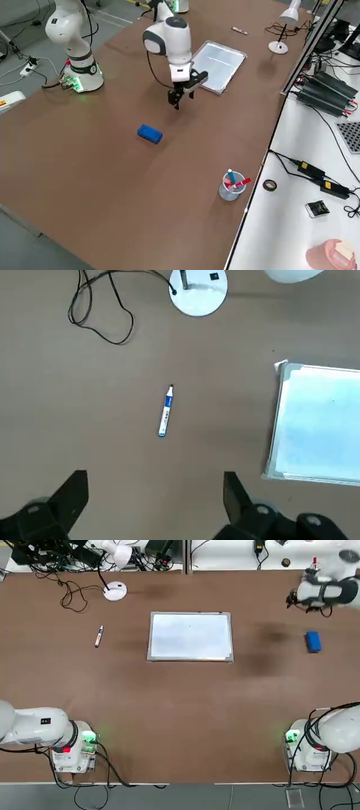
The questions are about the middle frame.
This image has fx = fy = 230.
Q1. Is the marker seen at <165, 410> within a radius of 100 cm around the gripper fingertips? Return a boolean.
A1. True

